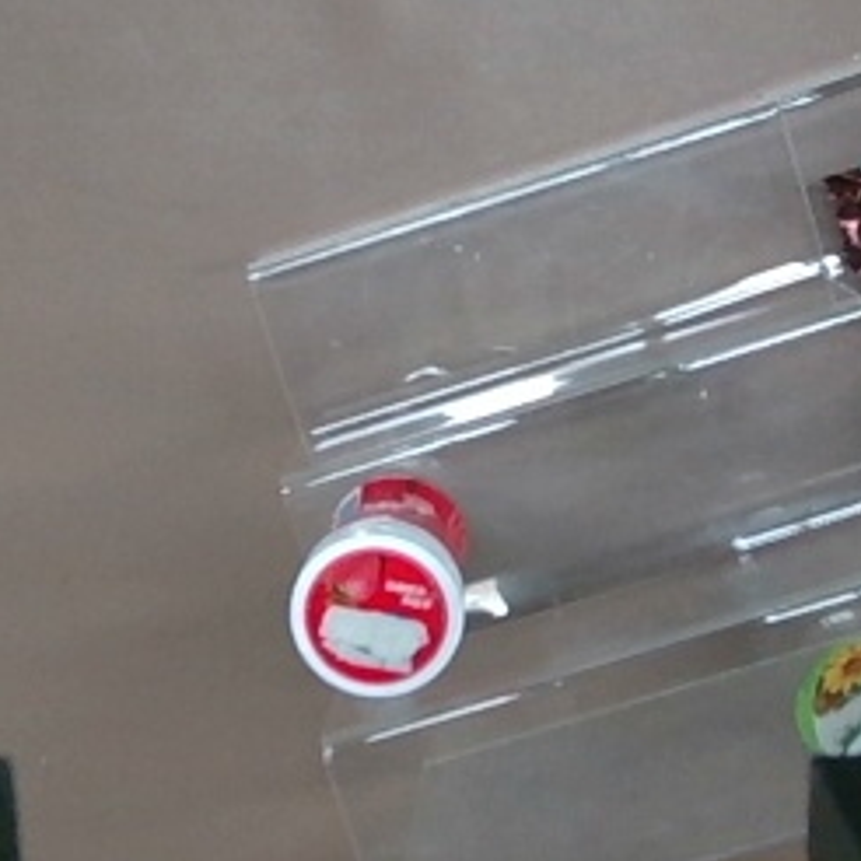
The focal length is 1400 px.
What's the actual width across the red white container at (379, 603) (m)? 0.051
